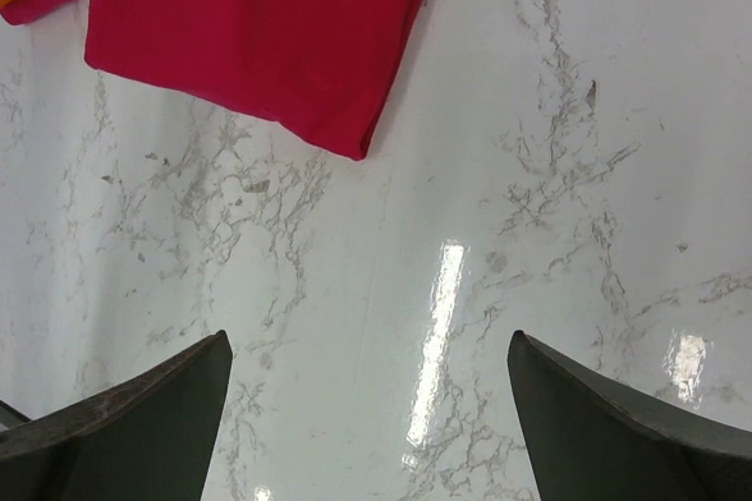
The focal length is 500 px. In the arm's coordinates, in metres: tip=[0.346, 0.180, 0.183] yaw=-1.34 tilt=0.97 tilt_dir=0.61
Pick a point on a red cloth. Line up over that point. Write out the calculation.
Red cloth: pixel (294, 47)
Where the gripper would land: (505, 313)
Gap right in the picture: about -0.114 m
Gap up in the picture: about 0.162 m
Picture right, in the arm's axes = (cos(yaw), sin(yaw)) = (cos(-1.34), sin(-1.34)) = (0.229, -0.973)
Picture up, in the arm's axes = (-sin(yaw), cos(yaw)) = (0.973, 0.229)
Move = gap right * picture right + gap up * picture up = -0.114 * (0.229, -0.973) + 0.162 * (0.973, 0.229) = (0.132, 0.148) m
New position = tip + move = (0.346, 0.180) + (0.132, 0.148) = (0.478, 0.328) m
Length of the move = sqrt(0.132^2 + 0.148^2) = 0.198 m
Lined up already (within 0.02 m)? 0.198 >= 0.02, so no
